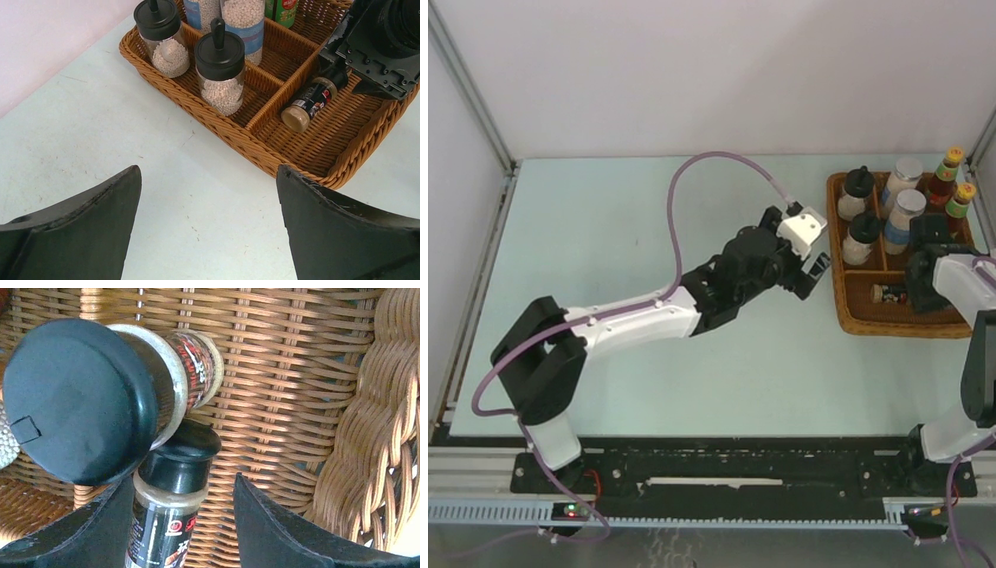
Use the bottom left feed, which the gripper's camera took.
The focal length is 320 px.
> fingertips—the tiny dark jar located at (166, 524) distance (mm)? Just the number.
26
